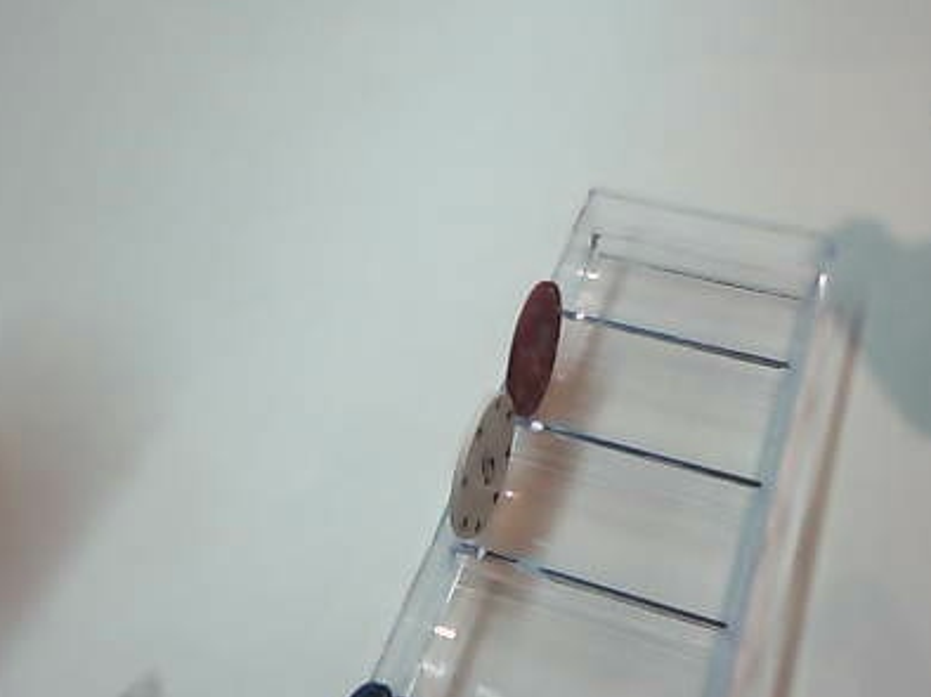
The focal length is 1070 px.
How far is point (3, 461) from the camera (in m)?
0.31
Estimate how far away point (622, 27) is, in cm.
42.8
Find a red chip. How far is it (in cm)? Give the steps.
Pixel: (535, 341)
Edge pixels: (522, 415), (544, 282)
Apparent span = √((544 - 522)² + (415 - 282)²) = 135 px
Physical span ≈ 3.7 cm
Depth = focal length × physical span / apparent span = 1070 × 3.7 / 135 = 29.3 cm
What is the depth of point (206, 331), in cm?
33.7
